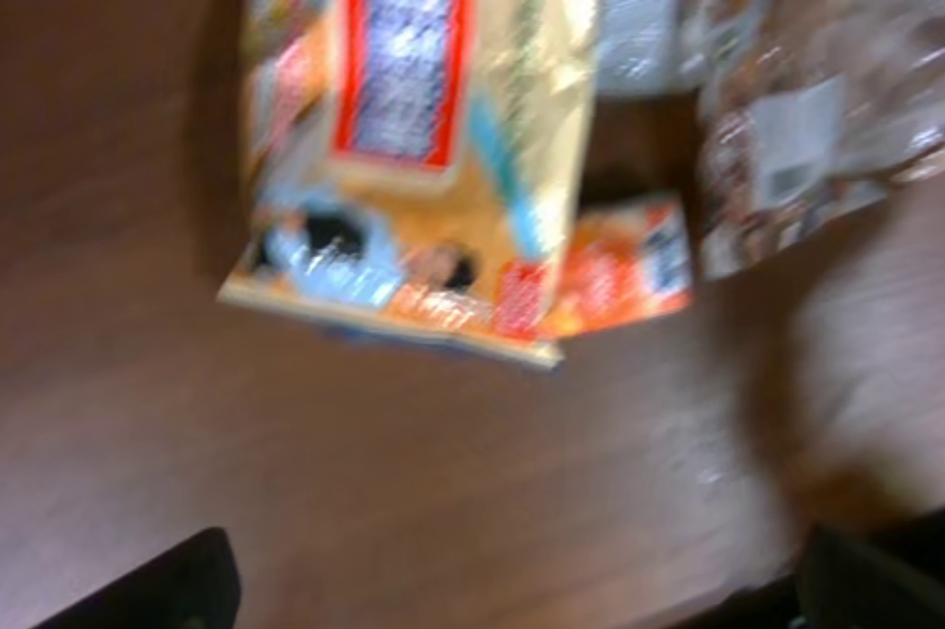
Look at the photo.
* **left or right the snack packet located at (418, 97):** left
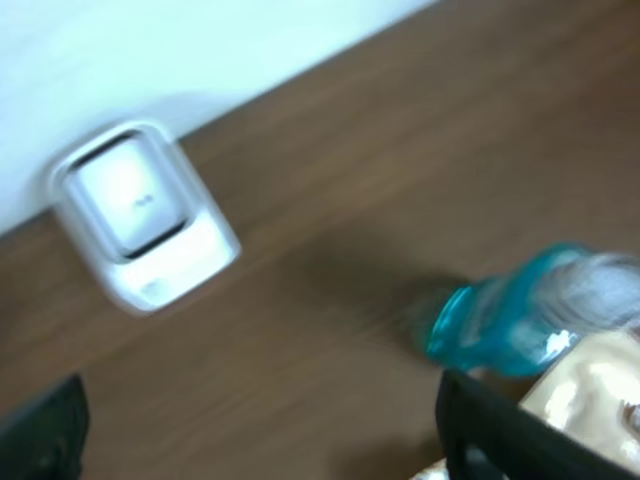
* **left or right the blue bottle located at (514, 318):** right
